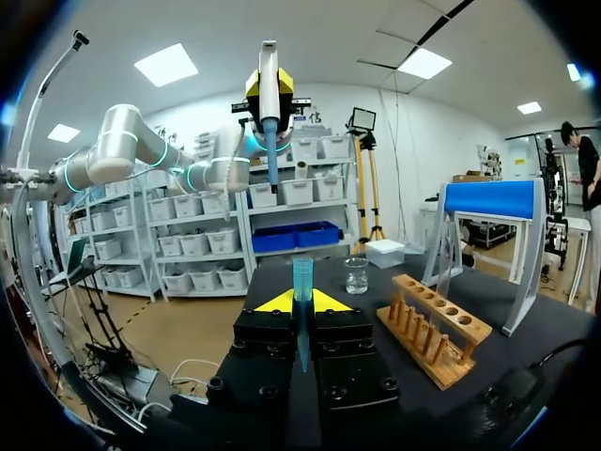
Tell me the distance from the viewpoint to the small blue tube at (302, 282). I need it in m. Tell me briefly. It's roughly 0.12 meters from the lens.
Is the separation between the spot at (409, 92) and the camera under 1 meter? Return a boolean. false
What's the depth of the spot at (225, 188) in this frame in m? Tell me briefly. I'd estimate 0.41 meters.
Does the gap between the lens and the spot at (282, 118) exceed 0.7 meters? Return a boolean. false
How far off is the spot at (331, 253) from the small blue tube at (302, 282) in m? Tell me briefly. roughly 2.27 meters
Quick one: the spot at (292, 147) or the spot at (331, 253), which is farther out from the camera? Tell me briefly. The spot at (331, 253), by depth.
